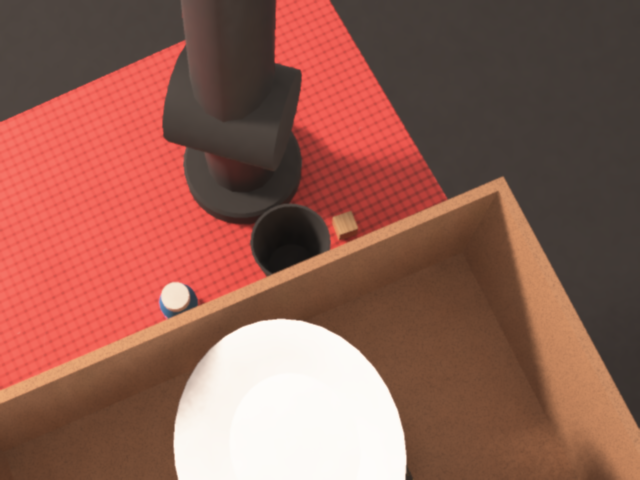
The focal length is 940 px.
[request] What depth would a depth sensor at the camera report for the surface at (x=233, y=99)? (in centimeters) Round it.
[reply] 90
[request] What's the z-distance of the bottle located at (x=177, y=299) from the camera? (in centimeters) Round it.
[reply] 102
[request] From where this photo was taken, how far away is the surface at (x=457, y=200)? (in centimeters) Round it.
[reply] 92
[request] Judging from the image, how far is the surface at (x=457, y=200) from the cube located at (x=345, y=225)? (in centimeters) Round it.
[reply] 22
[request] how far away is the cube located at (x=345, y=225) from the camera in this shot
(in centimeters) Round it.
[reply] 112
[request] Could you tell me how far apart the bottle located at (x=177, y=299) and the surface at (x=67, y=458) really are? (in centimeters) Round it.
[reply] 22
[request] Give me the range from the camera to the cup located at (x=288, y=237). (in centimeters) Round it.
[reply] 111
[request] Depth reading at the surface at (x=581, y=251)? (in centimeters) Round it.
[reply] 206
